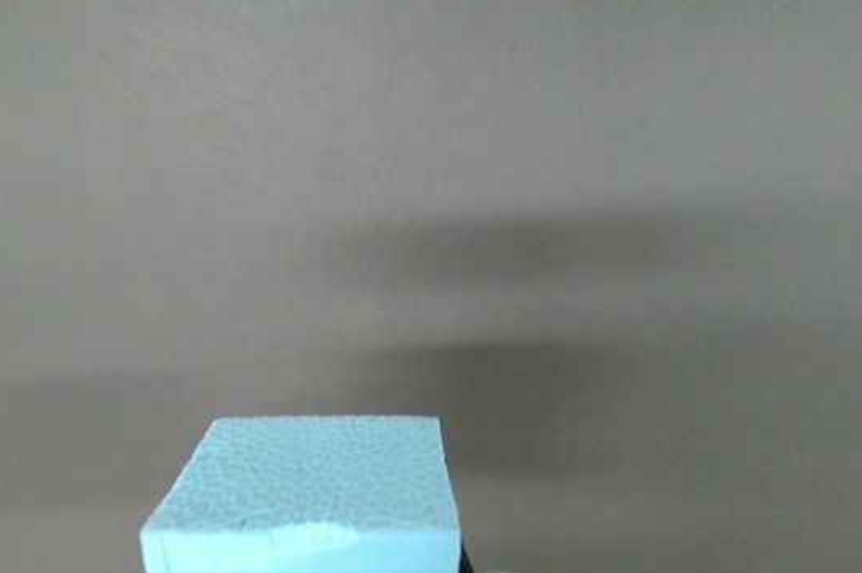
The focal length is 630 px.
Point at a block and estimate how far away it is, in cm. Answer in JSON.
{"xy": [302, 541], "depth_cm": 11.0}
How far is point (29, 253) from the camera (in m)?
0.301
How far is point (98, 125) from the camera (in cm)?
28.2
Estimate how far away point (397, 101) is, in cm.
27.4
